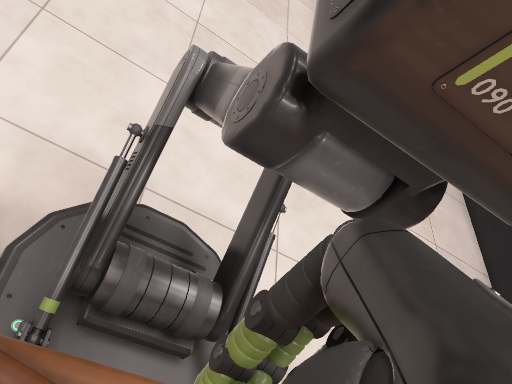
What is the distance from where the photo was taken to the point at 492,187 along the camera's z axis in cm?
37.5

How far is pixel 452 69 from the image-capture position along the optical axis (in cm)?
28.5

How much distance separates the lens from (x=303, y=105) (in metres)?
0.421

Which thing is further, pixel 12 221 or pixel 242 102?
pixel 12 221

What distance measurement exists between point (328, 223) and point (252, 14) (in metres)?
1.247

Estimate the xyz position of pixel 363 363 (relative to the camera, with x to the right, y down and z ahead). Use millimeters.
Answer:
(23, 36, 94)

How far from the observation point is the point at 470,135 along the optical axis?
1.084 feet

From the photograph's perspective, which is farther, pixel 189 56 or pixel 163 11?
pixel 163 11

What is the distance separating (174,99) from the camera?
0.765 meters

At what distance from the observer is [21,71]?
1271mm

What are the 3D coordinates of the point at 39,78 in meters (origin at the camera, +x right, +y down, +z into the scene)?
(-0.632, -0.331, 1.297)

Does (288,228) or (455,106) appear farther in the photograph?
(288,228)

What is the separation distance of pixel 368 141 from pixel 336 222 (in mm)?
1430

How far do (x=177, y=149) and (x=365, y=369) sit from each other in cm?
143.5

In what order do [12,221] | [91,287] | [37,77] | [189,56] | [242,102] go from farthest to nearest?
[37,77] > [12,221] > [189,56] > [91,287] > [242,102]

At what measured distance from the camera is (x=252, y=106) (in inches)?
17.59

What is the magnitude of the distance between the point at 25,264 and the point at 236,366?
70.9 centimetres

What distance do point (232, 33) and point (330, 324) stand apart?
6.937 ft

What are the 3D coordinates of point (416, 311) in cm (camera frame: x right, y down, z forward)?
(3.3, 2.5, 9.2)

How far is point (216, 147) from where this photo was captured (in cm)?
161.6

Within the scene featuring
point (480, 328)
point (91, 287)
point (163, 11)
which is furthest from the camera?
point (163, 11)

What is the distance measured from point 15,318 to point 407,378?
30.19 inches

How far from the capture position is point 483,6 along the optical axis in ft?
0.814
